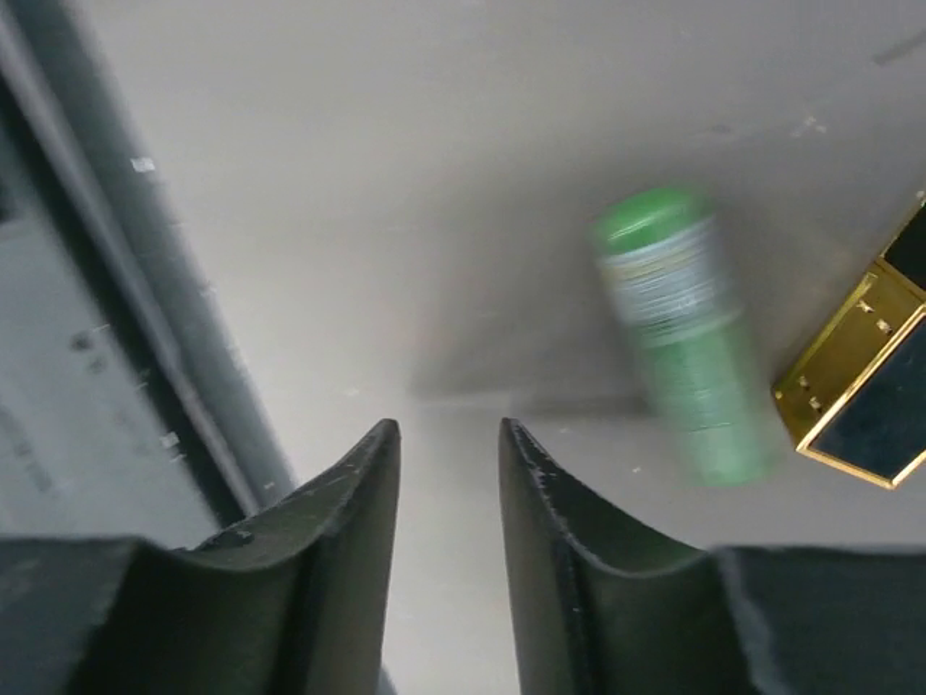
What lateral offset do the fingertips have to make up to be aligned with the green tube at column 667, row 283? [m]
0.051 metres right.
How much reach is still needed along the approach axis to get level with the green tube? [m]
0.015 metres.
